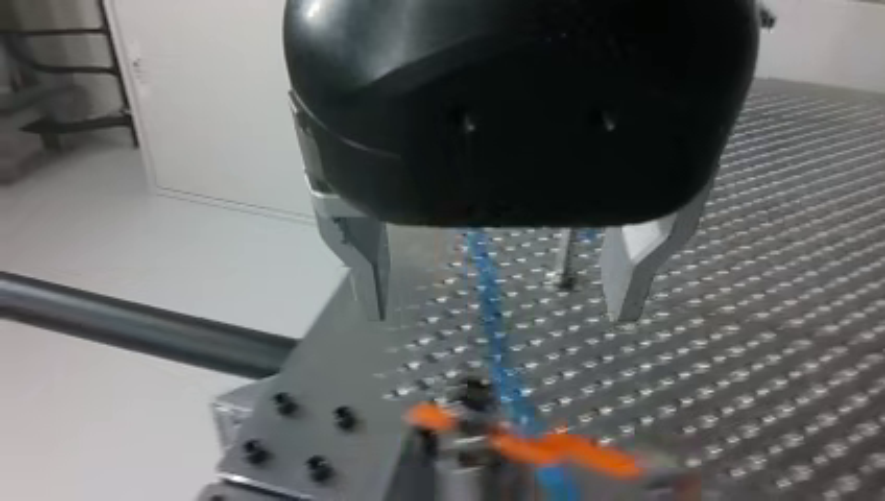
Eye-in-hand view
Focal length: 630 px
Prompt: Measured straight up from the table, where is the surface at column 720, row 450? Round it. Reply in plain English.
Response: Measured up from the table, the surface at column 720, row 450 is at 0 cm.

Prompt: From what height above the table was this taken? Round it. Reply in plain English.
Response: The camera is 24 cm above the table.

